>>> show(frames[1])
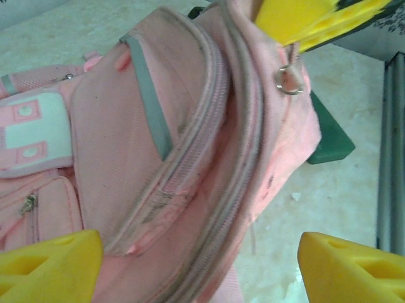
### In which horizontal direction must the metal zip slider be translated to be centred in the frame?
right

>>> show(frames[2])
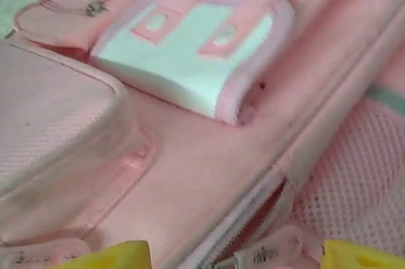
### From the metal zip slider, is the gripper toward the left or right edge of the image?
left

